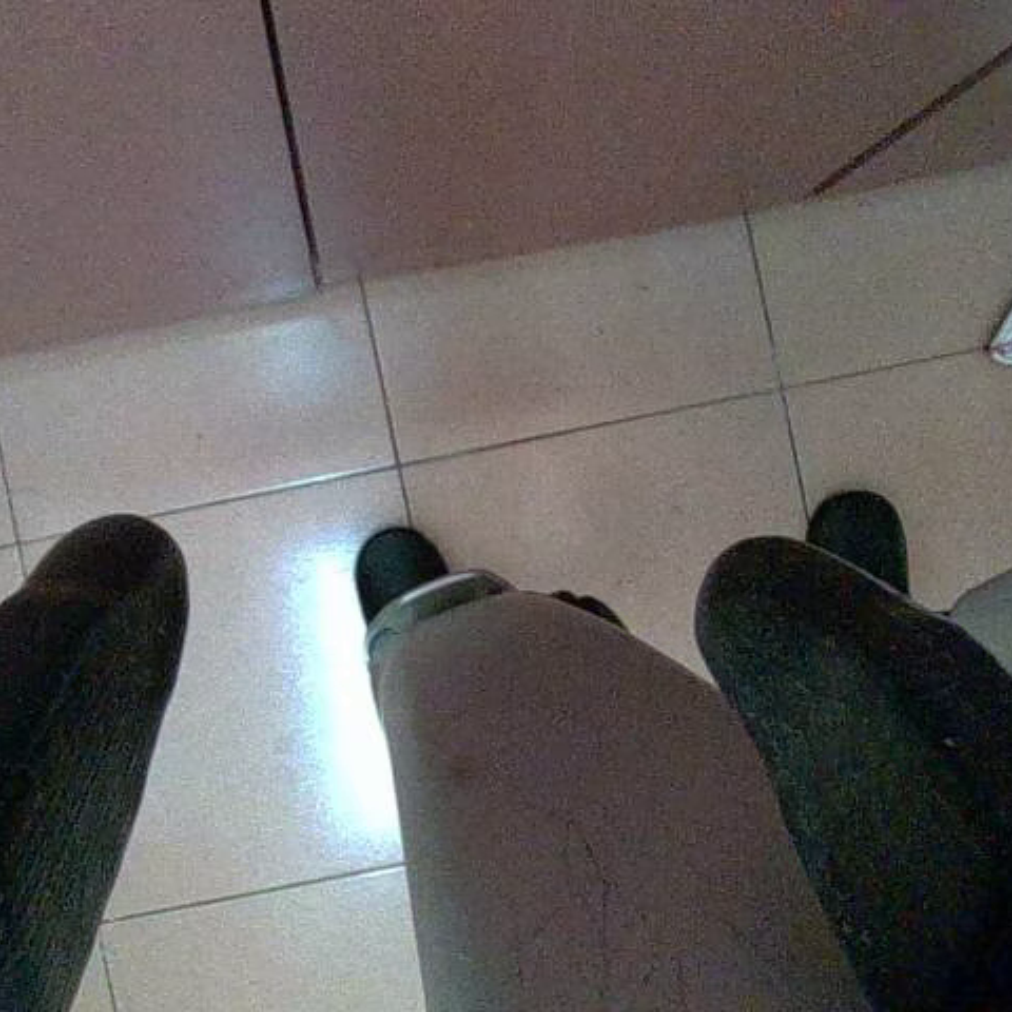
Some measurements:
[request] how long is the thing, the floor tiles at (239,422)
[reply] Maybe 0.273m.
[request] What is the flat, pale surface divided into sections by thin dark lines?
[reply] It is a tiled floor.
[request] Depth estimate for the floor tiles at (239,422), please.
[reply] Approximately 0.613m.
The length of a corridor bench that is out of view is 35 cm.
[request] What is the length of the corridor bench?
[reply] 35 cm
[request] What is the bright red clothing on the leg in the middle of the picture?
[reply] The clothing on the middle leg is grey, not bright red.
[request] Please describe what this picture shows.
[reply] The picture shows a downward view of a shiny, pale tiled area with a brownish surface above it, a grey-clothed leg in the middle, dark rounded shapes on either side, and black, rounded shoe tips.
